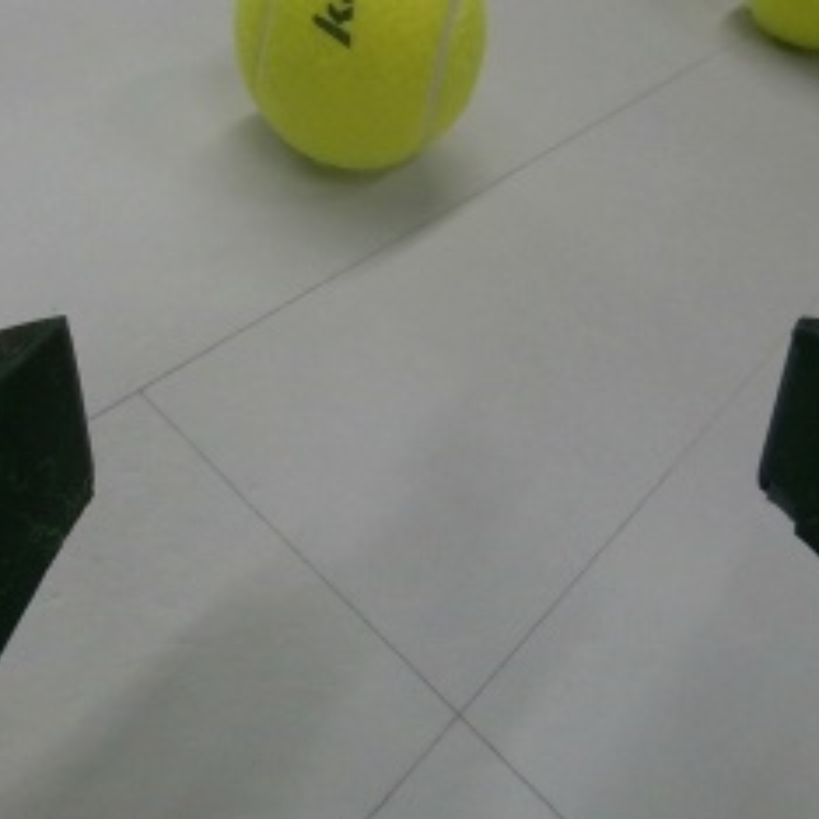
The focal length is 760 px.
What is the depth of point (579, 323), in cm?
19.4
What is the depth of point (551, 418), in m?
0.174
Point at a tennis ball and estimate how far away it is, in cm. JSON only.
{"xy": [358, 68], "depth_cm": 17.6}
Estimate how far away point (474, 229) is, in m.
0.208
